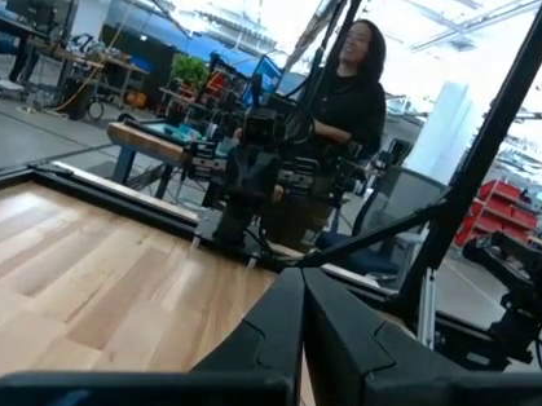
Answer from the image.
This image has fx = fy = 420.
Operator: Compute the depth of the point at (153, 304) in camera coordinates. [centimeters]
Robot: 50.3 cm
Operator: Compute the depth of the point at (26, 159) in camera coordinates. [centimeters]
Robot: 354.3 cm
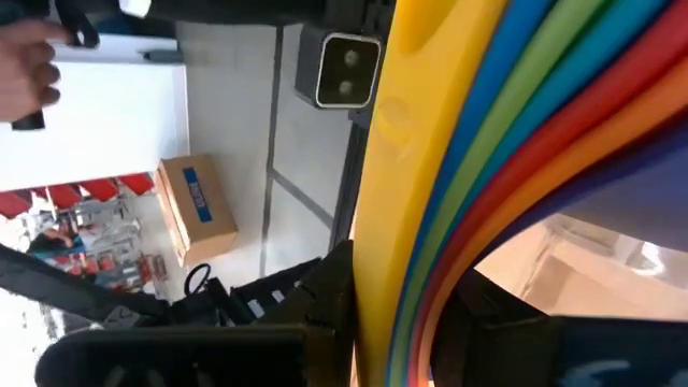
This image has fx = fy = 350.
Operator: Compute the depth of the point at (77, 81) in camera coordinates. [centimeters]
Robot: 295.9 cm
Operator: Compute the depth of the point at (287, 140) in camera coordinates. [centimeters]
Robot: 187.9 cm
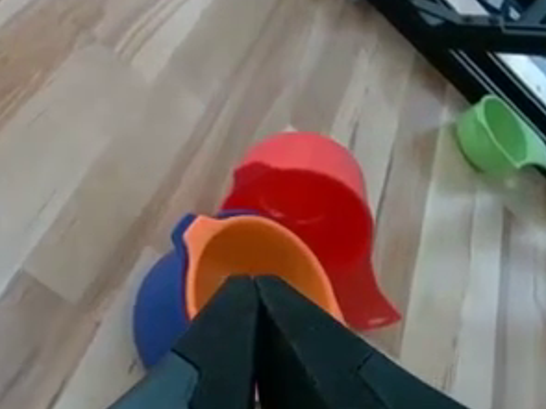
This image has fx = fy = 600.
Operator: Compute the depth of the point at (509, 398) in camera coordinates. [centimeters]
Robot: 44.5 cm
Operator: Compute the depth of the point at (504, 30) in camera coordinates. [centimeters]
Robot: 54.4 cm
